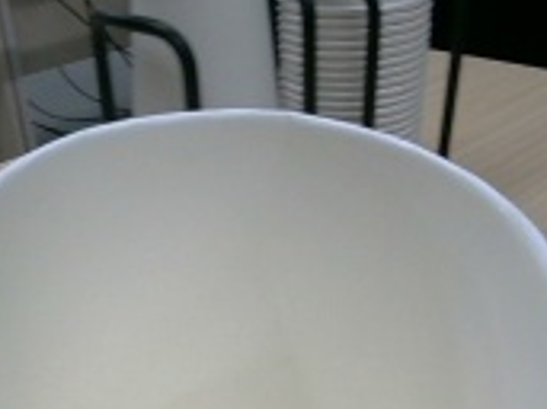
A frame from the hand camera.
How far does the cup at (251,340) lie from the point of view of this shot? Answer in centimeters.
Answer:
11 centimeters.
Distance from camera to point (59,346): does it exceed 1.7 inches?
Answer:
Yes.
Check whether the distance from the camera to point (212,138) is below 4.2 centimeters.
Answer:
No.
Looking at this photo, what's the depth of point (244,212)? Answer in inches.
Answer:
4 inches.
